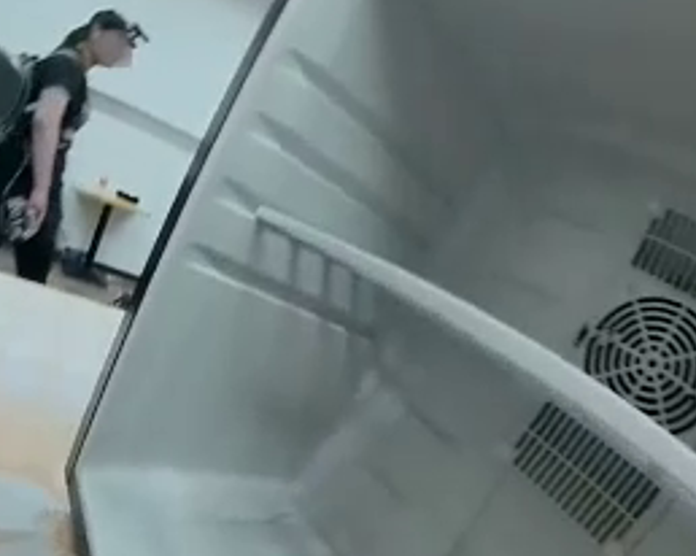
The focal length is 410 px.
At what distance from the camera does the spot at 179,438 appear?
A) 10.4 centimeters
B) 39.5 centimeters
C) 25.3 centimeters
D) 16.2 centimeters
C)
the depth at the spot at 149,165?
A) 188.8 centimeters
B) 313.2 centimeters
B)
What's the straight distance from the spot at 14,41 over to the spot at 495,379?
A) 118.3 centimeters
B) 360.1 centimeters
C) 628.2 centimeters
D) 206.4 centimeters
B)
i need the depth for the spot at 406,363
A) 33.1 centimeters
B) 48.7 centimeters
A)
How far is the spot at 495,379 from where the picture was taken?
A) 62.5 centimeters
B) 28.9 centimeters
B)
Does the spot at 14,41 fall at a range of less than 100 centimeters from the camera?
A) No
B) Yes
A)
